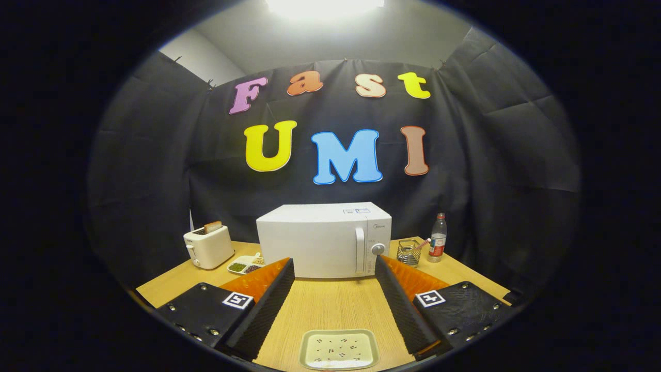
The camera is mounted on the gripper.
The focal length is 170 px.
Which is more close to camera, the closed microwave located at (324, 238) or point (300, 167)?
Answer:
The nearer one is the closed microwave located at (324, 238).
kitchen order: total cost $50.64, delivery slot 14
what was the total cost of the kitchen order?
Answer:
the total cost was $50.64.
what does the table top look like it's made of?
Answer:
wood, or something wood-look
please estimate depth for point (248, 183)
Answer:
Looks like 819 mm.
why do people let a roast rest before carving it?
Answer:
resting helps the meat hold on to its juices when it's cut.
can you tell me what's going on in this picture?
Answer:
a fisheye view shows two gripper fingers reaching over a table with a white microwave, a toaster, a bottle and a patterned tray, in front of a black curtain with colourful letters spelling "fast umi".
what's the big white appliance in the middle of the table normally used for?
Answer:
heating up food
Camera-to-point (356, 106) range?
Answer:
That's 798 mm.
